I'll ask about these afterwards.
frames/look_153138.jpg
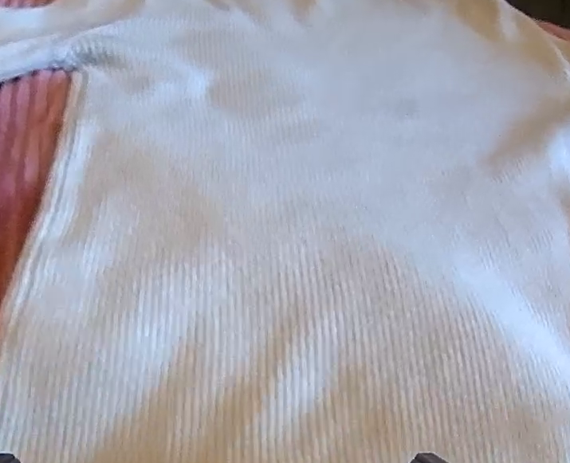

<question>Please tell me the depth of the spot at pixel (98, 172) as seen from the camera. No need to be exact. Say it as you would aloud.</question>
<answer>Thirty centimetres.</answer>
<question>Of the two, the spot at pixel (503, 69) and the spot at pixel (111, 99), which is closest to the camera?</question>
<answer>The spot at pixel (111, 99).</answer>
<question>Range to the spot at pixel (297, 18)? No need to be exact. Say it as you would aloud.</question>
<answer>Forty-six centimetres.</answer>
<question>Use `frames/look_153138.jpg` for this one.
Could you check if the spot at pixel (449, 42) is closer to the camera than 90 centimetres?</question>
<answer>Yep.</answer>
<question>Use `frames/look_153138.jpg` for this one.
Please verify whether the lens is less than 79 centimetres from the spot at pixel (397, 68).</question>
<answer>Yep.</answer>
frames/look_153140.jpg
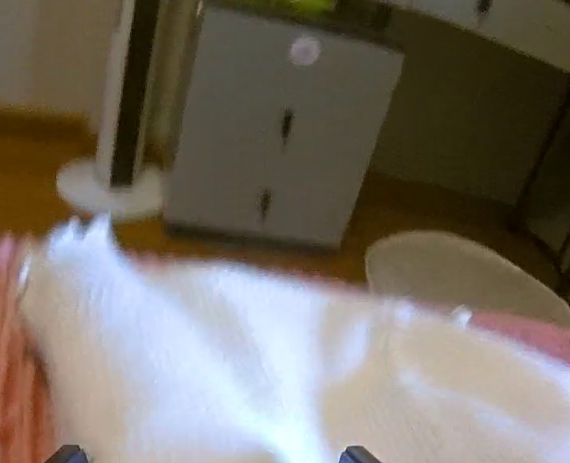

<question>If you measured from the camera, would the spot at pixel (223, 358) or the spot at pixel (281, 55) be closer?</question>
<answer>The spot at pixel (223, 358).</answer>
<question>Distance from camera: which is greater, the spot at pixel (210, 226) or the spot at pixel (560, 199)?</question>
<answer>The spot at pixel (560, 199).</answer>
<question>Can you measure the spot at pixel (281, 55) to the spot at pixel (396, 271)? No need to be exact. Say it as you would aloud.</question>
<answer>Fifty-nine centimetres.</answer>
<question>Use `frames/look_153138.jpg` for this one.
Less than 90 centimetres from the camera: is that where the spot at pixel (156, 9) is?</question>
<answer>Yep.</answer>
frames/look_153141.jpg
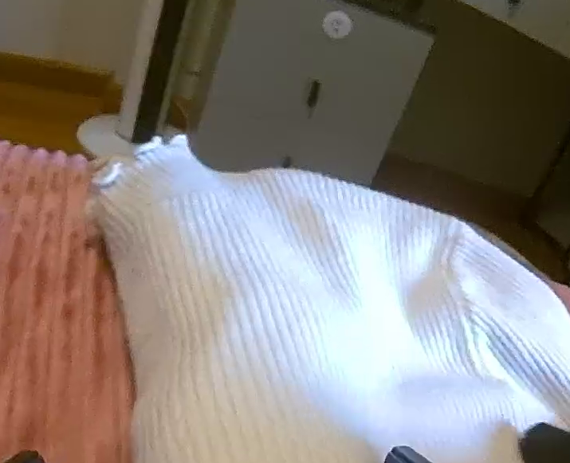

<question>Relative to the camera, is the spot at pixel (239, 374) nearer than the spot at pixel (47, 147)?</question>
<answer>Yep.</answer>
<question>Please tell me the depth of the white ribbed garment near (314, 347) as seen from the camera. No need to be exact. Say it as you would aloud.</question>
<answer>Sixteen centimetres.</answer>
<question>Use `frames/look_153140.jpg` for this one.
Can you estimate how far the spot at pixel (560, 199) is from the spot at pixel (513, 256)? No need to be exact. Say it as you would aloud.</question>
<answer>Twenty-four centimetres.</answer>
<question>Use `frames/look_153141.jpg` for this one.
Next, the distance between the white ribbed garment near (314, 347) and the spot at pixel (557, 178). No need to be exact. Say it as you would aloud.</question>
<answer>One hundred eighty-three centimetres.</answer>
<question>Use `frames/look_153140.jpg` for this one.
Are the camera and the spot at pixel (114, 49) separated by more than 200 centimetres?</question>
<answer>Nope.</answer>
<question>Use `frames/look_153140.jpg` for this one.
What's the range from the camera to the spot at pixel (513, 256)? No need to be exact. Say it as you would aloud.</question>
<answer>One hundred seventy centimetres.</answer>
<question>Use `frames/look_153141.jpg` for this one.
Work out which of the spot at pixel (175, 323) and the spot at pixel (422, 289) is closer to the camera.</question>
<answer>The spot at pixel (175, 323).</answer>
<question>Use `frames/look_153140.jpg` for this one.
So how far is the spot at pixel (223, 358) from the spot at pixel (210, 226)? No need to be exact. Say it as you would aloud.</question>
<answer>One hundred eight centimetres.</answer>
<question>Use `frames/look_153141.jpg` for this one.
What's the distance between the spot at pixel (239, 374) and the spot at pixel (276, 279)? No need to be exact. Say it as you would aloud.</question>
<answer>Five centimetres.</answer>
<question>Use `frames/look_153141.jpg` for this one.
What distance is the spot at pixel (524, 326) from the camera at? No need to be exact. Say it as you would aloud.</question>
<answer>Twenty-three centimetres.</answer>
